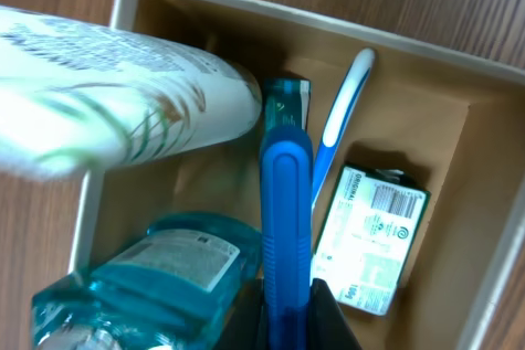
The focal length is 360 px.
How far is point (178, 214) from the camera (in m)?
0.257
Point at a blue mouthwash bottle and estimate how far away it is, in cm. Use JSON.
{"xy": [132, 313], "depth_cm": 14.1}
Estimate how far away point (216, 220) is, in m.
0.248
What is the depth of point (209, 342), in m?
0.149
